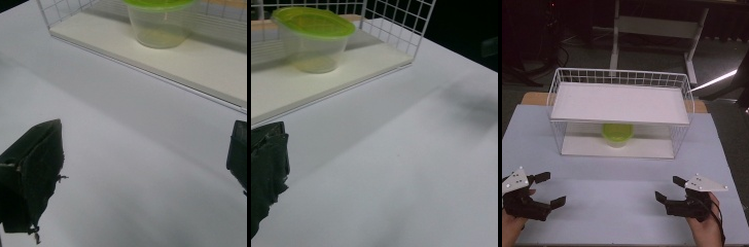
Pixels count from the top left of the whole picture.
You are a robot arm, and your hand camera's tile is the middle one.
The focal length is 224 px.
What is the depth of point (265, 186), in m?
0.07
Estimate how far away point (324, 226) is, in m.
0.18
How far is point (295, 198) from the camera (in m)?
0.19
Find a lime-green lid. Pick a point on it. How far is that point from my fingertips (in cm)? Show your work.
Where the fingertips would meet: pixel (395, 138), depth ~ 11.4 cm
Lime-green lid: pixel (313, 20), depth ~ 32.8 cm
Forward = object depth - fingertip depth = 32.8 - 11.4 = 21.4 cm
Right of the fingertips ~ -10.3 cm
Down from the fingertips ~ -15.9 cm
Total distance = sqrt(forward**2 + right**2 + down**2) = sqrt(21.4**2 + (-10.3)**2 + (-15.9)**2) = 28.6 cm
